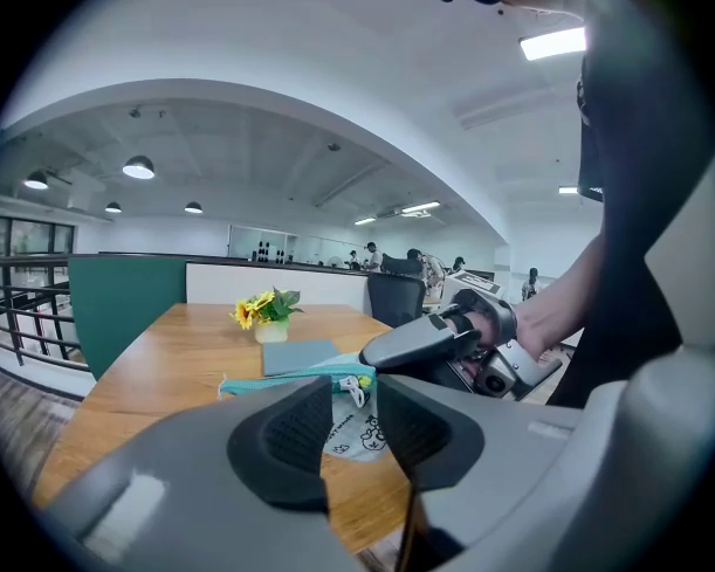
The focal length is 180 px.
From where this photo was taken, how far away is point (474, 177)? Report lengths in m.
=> 2.266 m
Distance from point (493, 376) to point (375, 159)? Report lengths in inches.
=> 151.7 in
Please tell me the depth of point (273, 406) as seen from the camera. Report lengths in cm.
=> 6.2 cm
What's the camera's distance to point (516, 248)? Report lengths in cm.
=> 331.4 cm
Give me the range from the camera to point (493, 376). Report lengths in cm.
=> 11.5 cm
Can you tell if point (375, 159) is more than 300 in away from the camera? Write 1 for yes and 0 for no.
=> 0
